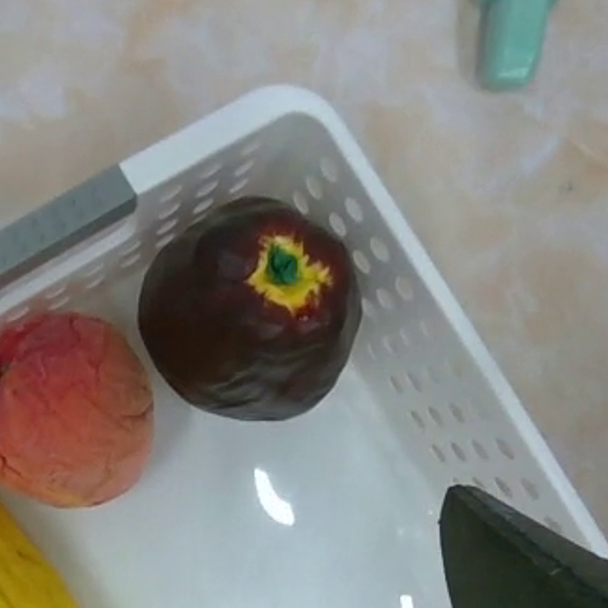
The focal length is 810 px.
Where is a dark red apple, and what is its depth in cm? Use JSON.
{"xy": [247, 311], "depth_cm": 23.3}
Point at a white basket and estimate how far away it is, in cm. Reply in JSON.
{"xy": [223, 131], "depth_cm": 23.7}
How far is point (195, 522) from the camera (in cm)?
31.1
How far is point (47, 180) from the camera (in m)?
0.314
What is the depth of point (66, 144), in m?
0.316
